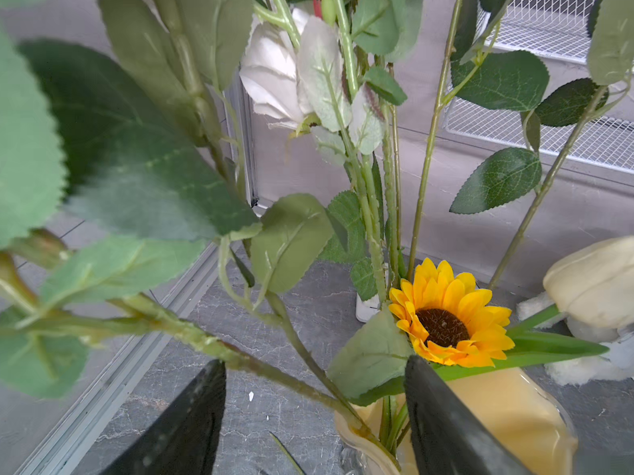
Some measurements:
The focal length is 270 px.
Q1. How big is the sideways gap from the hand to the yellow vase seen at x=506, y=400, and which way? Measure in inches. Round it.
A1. 5 inches to the right

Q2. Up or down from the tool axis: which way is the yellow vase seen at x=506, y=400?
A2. down

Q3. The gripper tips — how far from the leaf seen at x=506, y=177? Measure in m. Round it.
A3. 0.16 meters

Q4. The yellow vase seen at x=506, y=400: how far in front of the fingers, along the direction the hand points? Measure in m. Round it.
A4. 0.05 meters

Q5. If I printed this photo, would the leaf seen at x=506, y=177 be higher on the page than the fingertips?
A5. yes

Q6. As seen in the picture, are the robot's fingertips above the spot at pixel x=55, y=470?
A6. yes

